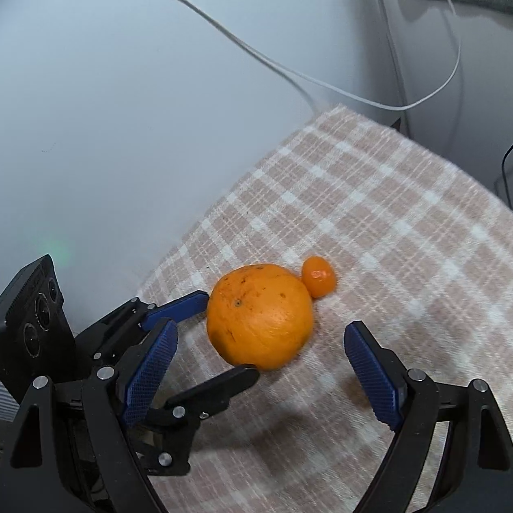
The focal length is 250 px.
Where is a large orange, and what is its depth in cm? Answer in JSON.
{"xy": [260, 314], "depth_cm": 14.1}
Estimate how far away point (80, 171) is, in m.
0.17
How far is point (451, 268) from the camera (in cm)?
13.7
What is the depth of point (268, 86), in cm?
21.8
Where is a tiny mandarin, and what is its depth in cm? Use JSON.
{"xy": [319, 277], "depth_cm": 16.7}
